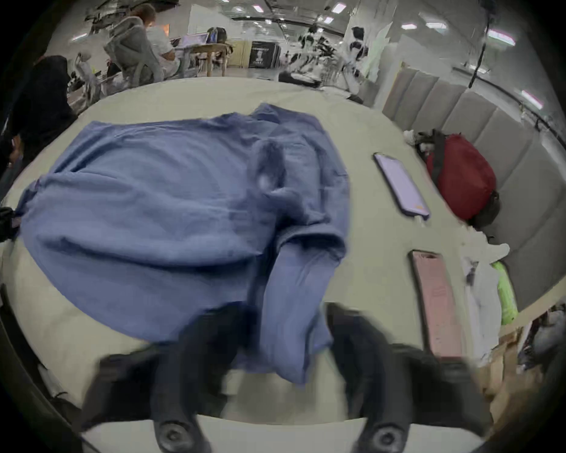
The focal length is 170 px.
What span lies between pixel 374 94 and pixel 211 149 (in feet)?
10.762

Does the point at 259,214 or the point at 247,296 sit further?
the point at 259,214

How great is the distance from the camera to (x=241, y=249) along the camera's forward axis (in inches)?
4.73

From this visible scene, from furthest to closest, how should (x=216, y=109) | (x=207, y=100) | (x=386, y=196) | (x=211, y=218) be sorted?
(x=207, y=100) > (x=216, y=109) > (x=386, y=196) > (x=211, y=218)

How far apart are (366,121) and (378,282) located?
58.5cm

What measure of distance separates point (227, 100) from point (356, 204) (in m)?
0.424

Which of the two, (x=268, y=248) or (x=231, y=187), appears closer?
(x=268, y=248)

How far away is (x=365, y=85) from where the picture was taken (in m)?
2.240

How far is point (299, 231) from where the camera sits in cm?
12.3

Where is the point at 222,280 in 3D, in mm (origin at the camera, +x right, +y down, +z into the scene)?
(-44, 39, 117)

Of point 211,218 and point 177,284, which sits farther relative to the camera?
point 211,218

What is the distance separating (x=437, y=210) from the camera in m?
0.259

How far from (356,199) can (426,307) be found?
0.155 meters

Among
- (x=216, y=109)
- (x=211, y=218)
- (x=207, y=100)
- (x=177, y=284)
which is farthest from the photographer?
(x=207, y=100)

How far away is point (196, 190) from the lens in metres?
0.156

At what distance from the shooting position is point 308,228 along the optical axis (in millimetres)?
125

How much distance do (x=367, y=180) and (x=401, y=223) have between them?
0.277 ft

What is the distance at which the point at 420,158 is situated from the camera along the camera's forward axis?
42.3 centimetres

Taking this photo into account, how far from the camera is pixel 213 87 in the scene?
46.6 centimetres

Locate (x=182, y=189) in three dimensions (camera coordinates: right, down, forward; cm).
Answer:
(-10.2, -3.7, 15.4)

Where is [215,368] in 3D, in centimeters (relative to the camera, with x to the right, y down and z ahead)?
(-3.3, 6.8, 6.0)

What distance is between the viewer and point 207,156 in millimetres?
190

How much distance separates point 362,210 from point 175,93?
0.686 meters
